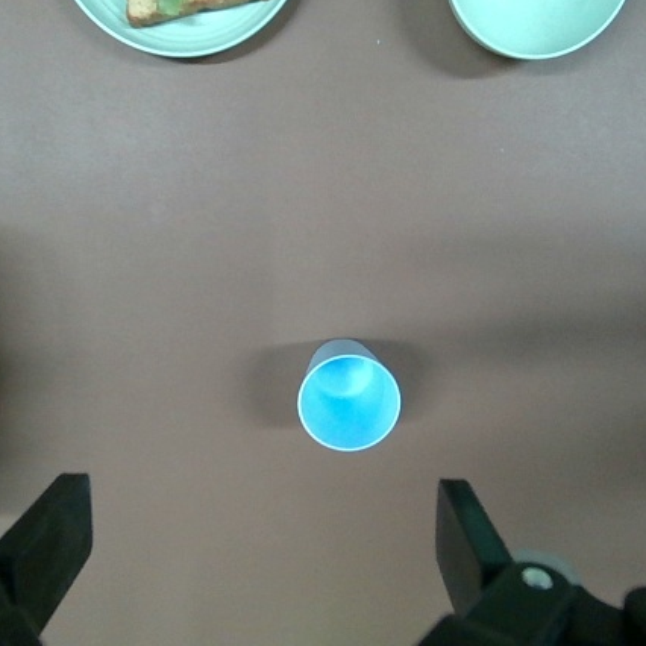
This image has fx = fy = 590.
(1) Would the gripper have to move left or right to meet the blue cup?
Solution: right
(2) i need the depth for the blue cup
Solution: approx. 52.0 centimeters
